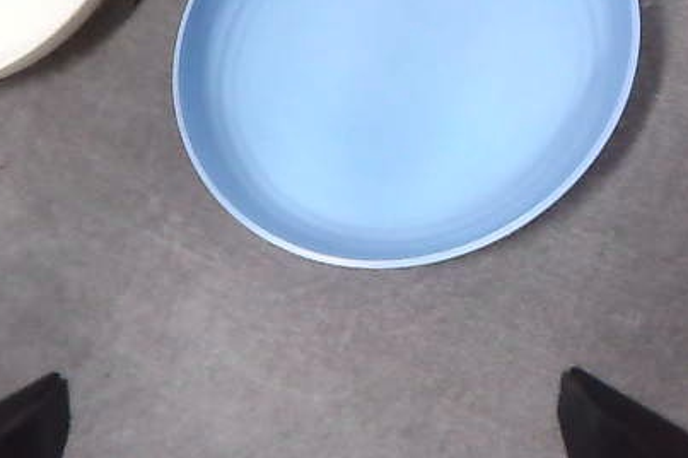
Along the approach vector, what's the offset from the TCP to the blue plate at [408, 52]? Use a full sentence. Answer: Along where the gripper points, the separation between its tips and the blue plate is 250 mm.
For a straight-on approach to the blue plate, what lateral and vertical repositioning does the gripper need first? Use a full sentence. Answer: The lateral and vertical move bringing the gripper in line with the blue plate is 43 mm right and 13 mm up.
